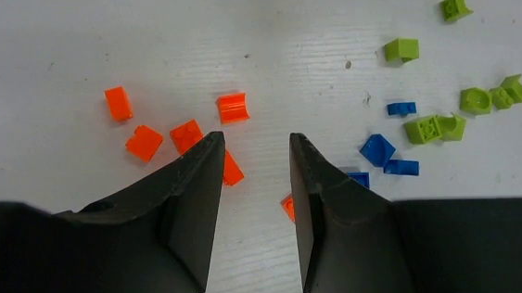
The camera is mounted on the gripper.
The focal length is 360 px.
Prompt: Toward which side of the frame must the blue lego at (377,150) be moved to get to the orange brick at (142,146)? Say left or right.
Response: left

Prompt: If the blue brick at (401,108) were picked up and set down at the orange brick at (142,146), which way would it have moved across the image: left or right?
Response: left

